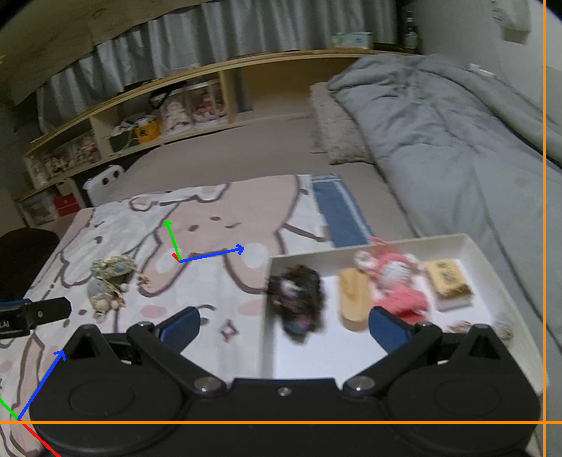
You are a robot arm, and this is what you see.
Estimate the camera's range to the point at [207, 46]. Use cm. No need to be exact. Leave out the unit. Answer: 103
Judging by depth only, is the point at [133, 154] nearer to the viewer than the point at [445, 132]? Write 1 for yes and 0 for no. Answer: 0
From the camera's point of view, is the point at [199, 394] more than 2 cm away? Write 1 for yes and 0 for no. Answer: 1
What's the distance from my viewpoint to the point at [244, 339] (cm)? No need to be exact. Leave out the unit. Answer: 32
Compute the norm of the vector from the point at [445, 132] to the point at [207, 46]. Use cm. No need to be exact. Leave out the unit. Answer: 122
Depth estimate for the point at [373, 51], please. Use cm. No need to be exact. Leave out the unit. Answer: 85
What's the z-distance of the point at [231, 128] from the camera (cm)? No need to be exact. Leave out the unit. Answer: 104
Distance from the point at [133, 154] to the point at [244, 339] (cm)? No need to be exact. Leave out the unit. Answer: 121
